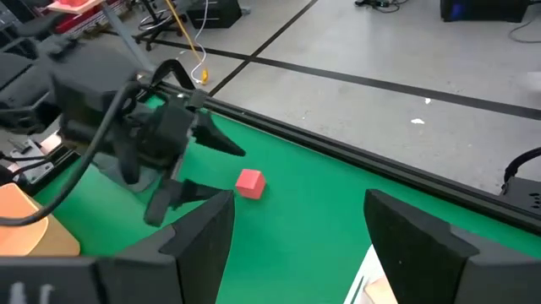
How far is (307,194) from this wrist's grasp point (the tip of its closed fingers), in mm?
281

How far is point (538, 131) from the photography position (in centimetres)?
118.9

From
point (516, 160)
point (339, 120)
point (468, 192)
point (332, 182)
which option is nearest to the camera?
point (468, 192)

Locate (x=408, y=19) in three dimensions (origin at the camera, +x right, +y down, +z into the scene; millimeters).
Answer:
(1034, -999, 2021)

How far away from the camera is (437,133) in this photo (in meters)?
1.31

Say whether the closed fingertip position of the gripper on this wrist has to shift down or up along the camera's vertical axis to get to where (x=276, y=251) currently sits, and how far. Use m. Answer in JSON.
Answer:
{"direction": "down", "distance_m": 0.107}

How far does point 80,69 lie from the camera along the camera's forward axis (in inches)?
9.83

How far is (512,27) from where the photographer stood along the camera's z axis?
66.50 inches

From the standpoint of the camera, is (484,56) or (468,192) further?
(484,56)

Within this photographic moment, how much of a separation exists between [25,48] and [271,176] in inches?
143.86

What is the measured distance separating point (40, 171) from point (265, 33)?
2243mm

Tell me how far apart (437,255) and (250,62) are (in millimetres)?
2261

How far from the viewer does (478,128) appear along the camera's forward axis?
4.173 ft

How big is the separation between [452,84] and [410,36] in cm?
57.0

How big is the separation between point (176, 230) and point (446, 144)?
1460mm

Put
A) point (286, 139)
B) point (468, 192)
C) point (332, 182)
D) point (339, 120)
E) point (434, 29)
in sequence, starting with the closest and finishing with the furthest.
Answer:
point (468, 192)
point (332, 182)
point (286, 139)
point (339, 120)
point (434, 29)

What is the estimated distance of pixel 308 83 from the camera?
1.82 m

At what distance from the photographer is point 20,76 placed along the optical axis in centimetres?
27.6

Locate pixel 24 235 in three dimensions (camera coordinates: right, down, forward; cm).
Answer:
(-42.5, 14.2, 46.3)

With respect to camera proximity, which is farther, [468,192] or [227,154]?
[227,154]

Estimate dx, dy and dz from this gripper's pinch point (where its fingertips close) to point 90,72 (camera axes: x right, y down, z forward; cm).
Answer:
(-18.0, -9.4, 14.2)

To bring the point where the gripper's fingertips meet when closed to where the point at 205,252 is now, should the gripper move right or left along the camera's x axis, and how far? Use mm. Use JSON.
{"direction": "left", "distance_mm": 28}

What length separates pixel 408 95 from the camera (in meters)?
1.52

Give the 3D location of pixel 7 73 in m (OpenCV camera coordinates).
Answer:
(-0.268, -0.081, 0.274)

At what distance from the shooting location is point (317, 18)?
2401mm

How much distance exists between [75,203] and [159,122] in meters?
0.34

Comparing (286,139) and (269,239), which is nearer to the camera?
(269,239)
